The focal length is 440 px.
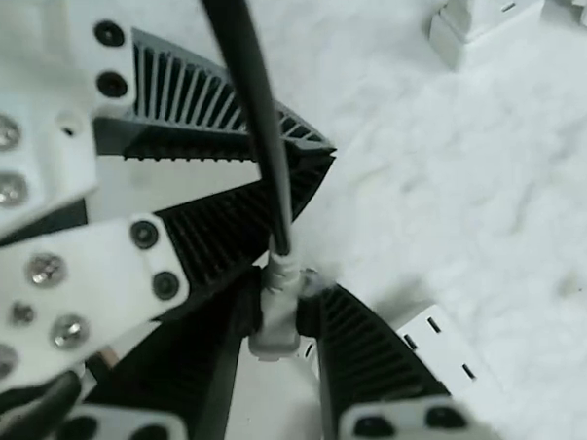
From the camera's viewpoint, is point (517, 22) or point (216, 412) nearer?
point (216, 412)

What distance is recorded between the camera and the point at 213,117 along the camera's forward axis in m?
0.114

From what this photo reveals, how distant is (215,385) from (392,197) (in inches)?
6.15

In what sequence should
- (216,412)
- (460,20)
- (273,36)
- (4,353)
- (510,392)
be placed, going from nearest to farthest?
(4,353) → (216,412) → (510,392) → (460,20) → (273,36)

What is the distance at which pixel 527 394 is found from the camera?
0.187m

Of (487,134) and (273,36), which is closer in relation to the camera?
(487,134)

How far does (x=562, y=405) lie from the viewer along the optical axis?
0.185 m

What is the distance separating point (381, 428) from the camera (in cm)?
7.3

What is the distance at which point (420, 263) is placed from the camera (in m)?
0.210

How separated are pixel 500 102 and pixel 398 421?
20.9 cm

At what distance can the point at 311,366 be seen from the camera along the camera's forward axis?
7.70 inches

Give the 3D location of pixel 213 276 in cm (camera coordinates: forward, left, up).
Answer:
(9.8, 1.8, -1.3)

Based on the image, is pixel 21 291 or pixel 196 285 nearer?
pixel 21 291

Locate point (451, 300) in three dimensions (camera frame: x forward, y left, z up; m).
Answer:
(0.203, -0.073, -0.037)

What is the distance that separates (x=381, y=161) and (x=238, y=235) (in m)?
0.141

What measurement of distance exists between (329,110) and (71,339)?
0.197m

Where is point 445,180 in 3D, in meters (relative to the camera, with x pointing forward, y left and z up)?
(0.223, -0.077, 0.020)

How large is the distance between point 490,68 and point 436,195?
82mm

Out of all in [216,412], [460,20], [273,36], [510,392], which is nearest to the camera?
[216,412]

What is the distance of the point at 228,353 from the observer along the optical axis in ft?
0.333

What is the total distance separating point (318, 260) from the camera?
21.5 cm

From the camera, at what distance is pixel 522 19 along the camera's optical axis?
22.4cm
